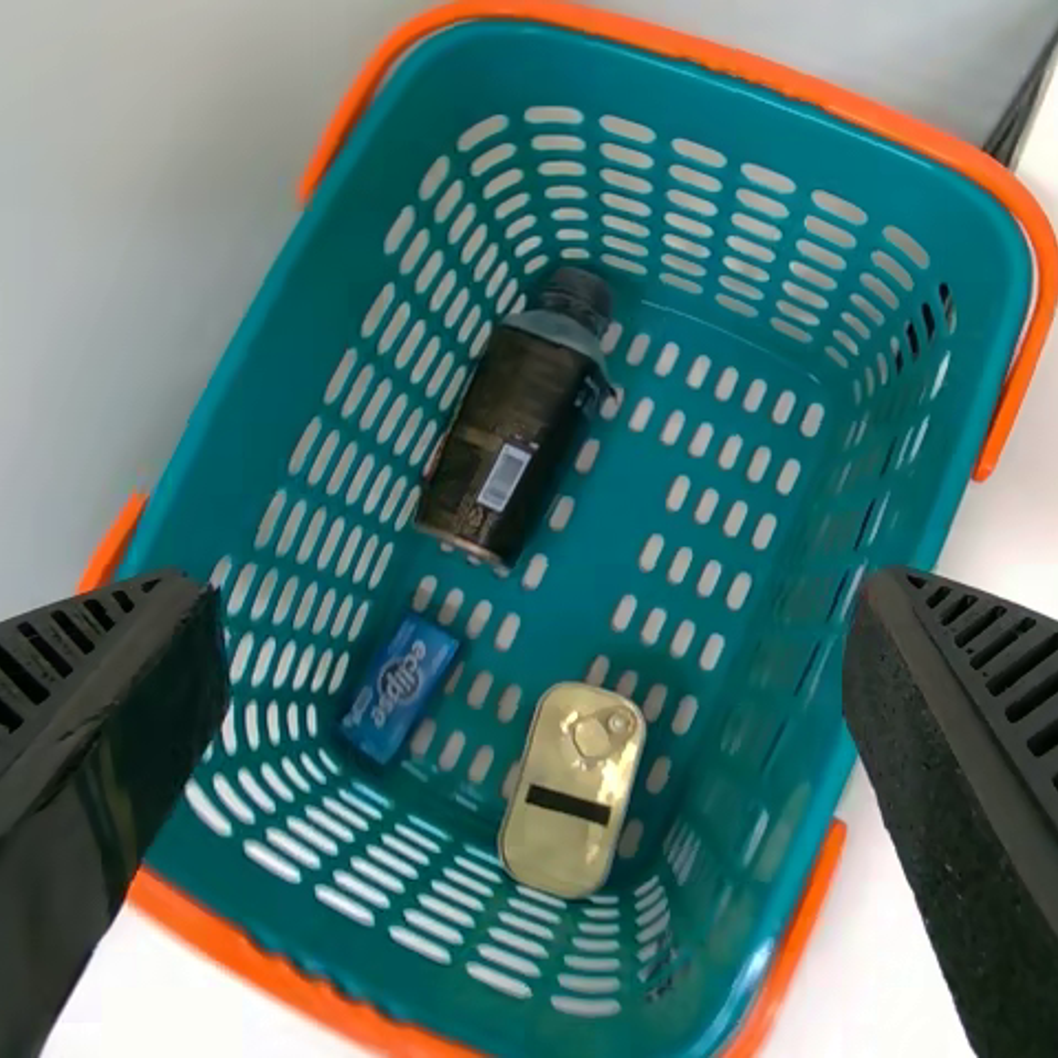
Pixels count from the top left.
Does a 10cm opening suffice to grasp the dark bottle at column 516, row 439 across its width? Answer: yes
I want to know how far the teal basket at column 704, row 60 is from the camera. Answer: 33.8cm
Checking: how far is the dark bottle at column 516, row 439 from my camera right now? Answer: 43.9cm
